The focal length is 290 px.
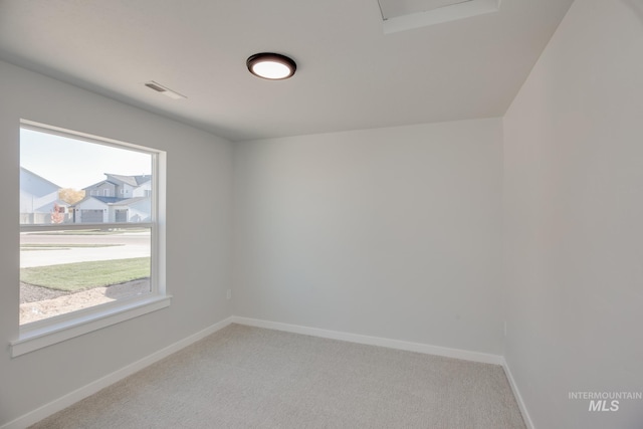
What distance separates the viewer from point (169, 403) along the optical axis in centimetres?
233

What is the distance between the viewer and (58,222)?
2344mm

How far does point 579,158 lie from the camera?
132 centimetres

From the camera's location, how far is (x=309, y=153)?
374 cm

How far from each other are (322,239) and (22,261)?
2660mm

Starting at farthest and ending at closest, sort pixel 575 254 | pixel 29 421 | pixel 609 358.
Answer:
pixel 29 421 > pixel 575 254 > pixel 609 358

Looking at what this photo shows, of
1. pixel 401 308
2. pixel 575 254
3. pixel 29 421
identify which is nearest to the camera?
pixel 575 254

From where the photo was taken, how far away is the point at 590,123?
123cm

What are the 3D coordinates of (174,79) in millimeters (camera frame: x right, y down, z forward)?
(-1093, -1000, 2189)

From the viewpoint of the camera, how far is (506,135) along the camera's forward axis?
282 centimetres

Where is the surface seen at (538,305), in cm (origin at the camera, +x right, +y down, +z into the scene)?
(139, 59, 189)

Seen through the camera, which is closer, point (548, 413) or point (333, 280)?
point (548, 413)

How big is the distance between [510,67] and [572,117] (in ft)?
2.66

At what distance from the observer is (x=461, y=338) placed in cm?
310

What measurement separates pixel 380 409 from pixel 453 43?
8.45 feet

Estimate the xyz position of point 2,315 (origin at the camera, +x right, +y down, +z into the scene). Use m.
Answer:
(-2.10, 0.67, 1.94)

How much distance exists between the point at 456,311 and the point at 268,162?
9.42 feet

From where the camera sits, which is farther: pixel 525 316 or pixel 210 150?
pixel 210 150

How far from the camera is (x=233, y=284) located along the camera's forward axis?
4.15 metres

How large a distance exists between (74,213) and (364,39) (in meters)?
2.62

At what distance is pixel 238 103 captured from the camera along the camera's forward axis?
8.74 feet

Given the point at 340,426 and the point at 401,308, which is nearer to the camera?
the point at 340,426

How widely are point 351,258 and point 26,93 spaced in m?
3.14
